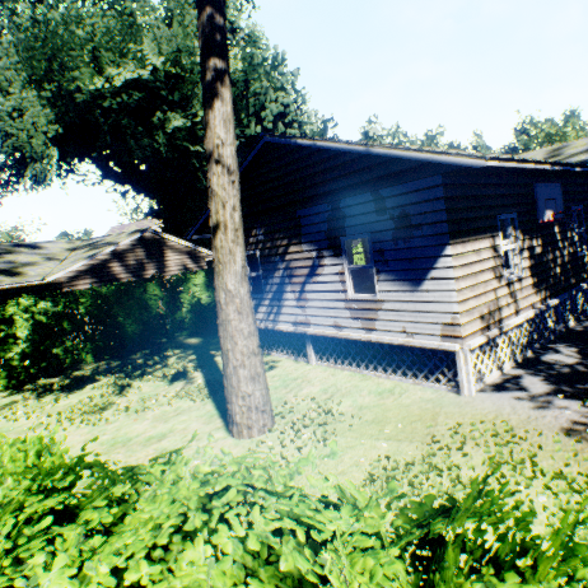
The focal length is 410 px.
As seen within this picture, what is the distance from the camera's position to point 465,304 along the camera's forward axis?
802cm

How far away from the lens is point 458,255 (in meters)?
7.91

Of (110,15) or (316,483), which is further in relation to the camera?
(110,15)

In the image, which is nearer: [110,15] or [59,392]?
[59,392]

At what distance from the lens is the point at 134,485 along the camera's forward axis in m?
2.93

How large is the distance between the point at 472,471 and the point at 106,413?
8.92m

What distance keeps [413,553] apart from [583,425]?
19.6 feet

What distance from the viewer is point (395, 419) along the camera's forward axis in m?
7.76

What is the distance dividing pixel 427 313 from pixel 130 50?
2350 cm

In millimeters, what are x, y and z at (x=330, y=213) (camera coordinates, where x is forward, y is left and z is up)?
(10348, -969, 2119)

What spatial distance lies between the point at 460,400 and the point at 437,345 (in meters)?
1.13

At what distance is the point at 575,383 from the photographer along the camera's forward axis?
779 cm

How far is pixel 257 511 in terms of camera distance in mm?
2159

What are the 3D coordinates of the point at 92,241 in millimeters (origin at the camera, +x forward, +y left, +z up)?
(26223, 12215, 3388)

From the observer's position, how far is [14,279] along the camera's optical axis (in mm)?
19076

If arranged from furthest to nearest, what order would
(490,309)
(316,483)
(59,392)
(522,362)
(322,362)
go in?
(59,392) > (322,362) > (522,362) > (490,309) > (316,483)

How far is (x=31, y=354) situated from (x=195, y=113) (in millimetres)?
15772

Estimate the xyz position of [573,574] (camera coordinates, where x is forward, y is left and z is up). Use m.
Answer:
(1.53, -1.05, -1.04)

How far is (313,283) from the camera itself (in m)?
11.4

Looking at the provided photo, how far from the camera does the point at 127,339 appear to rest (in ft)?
58.5

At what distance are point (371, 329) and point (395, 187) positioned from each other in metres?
3.48

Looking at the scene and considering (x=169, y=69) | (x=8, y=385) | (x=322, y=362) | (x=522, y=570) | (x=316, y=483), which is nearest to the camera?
(x=522, y=570)

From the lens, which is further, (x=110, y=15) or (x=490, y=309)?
(x=110, y=15)
